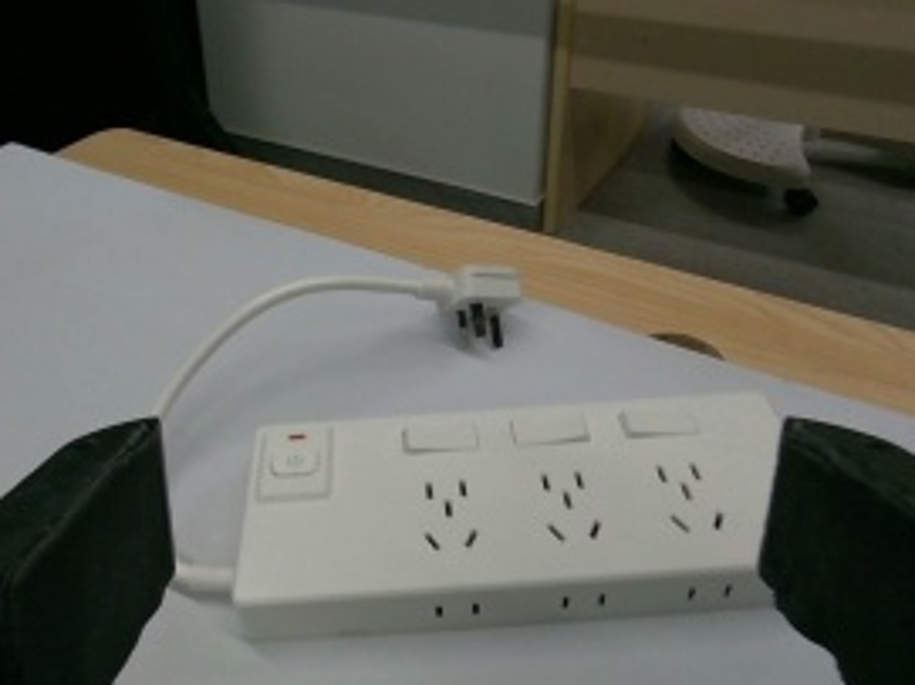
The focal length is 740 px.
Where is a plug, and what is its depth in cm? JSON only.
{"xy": [484, 295], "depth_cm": 35.6}
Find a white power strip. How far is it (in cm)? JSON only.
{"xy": [484, 517], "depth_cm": 26.6}
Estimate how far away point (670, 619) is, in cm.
25.9
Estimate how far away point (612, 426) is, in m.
0.296
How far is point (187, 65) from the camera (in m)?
1.474
